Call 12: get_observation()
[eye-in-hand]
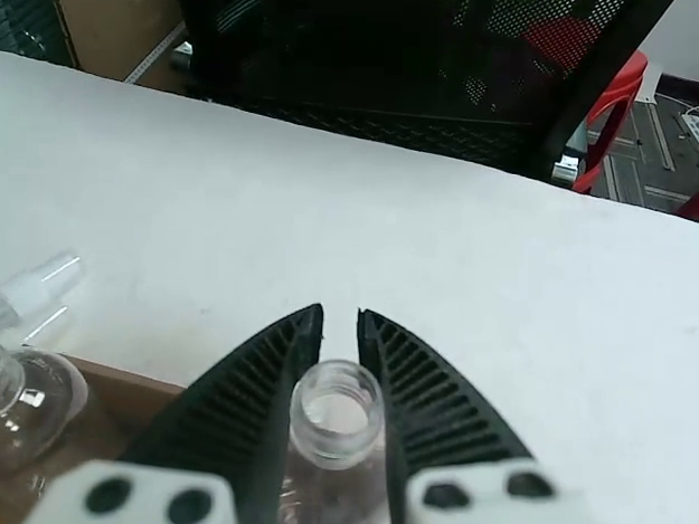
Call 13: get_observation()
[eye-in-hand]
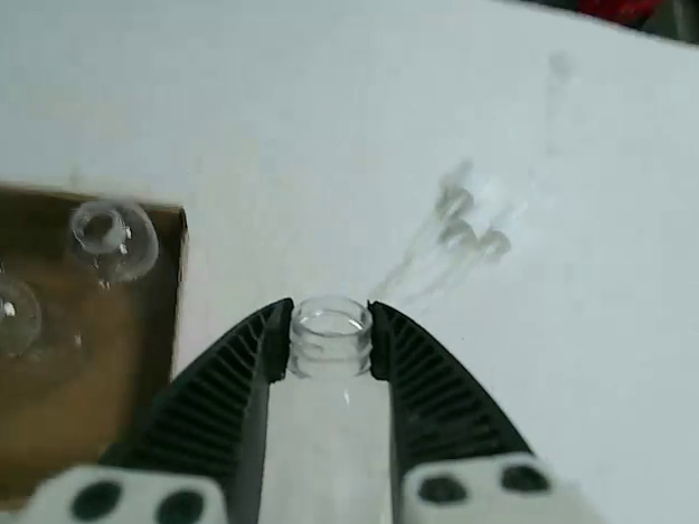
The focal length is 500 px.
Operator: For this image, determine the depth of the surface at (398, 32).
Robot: Looks like 43.4 centimetres.
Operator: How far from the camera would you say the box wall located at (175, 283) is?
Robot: Somewhere near 33.4 centimetres.
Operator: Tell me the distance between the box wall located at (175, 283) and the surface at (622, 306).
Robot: Around 33.7 centimetres.
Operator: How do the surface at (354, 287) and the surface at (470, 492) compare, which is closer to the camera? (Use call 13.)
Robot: The surface at (470, 492) is closer to the camera.
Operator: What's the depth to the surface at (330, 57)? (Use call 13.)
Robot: I'd estimate 41.3 centimetres.
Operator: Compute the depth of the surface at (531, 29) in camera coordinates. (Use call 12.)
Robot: It's roughly 39.6 centimetres from the lens.
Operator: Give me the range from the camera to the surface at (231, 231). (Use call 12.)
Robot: Looks like 33.1 centimetres.
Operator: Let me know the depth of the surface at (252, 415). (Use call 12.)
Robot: The surface at (252, 415) sits about 9.7 centimetres away.
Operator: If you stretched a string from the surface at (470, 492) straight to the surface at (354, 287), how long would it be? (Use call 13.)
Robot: Just about 28.4 centimetres.
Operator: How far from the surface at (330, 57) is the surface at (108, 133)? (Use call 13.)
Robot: Roughly 17.9 centimetres in a straight line.
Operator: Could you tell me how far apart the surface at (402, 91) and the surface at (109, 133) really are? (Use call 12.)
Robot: 26.3 centimetres
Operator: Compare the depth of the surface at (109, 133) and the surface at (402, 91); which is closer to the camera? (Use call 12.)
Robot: That would be the surface at (109, 133).
